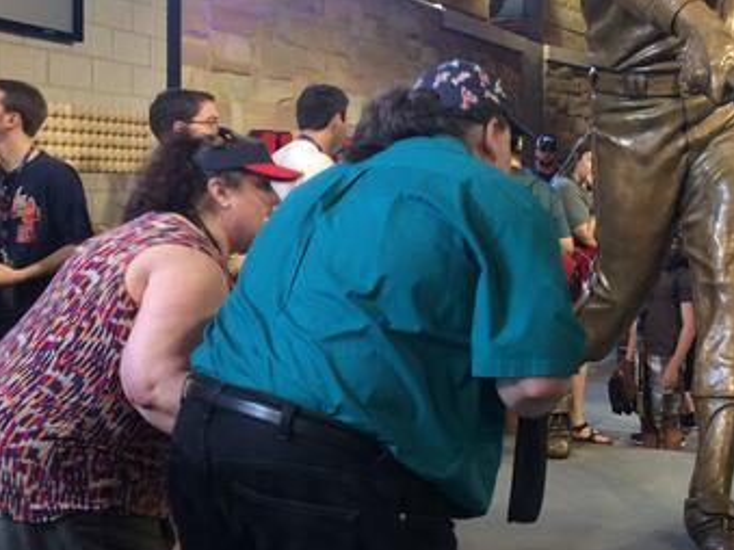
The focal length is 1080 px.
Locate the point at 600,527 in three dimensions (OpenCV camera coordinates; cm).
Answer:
(72, 78, 335)

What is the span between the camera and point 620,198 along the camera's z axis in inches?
123

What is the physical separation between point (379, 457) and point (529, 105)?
38.2 feet

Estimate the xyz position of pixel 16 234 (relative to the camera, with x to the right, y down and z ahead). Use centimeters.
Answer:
(-134, -16, 421)

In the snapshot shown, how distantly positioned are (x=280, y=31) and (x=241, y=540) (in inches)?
297

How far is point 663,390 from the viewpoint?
209 inches

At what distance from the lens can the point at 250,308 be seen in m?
1.79

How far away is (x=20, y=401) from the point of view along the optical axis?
6.40 feet

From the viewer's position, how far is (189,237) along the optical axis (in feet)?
6.68

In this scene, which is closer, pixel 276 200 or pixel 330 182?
pixel 330 182

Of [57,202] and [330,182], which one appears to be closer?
[330,182]

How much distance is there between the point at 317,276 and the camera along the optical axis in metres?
1.69

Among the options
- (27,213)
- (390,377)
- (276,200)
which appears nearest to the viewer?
(390,377)

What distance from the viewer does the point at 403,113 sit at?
1875mm

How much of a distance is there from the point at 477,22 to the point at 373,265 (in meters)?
10.6

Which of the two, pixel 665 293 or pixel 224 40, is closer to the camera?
pixel 665 293

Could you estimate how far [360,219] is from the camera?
5.49 ft

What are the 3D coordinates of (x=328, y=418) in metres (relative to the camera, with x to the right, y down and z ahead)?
(-0.06, 0.21, 1.63)

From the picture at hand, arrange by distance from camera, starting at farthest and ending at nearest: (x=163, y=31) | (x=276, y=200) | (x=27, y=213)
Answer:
1. (x=163, y=31)
2. (x=27, y=213)
3. (x=276, y=200)

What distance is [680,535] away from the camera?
10.6 feet

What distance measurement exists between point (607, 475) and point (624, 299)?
949 millimetres

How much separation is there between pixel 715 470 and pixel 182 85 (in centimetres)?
547

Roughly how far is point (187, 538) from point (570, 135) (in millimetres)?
12491
